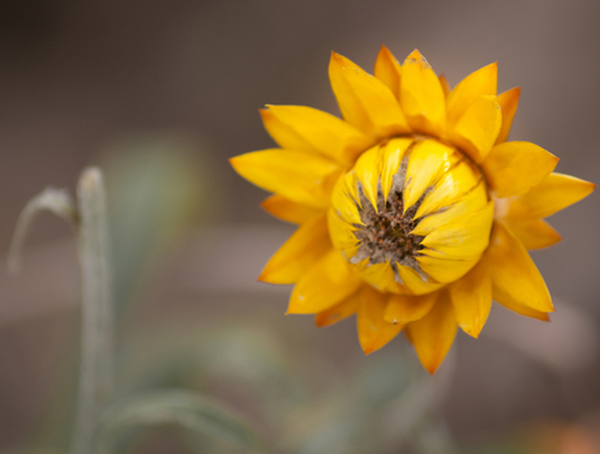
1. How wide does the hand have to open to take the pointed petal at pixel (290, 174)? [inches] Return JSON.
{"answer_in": 0.2}
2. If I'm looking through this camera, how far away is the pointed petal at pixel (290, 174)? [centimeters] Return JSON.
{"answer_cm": 9.5}
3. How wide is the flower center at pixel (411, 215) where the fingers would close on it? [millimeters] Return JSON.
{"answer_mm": 18}
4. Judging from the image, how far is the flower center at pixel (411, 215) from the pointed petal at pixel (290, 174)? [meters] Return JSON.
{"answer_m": 0.017}
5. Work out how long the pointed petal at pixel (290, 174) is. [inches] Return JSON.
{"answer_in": 0.5}
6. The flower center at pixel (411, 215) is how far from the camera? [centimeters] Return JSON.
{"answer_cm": 8.6}
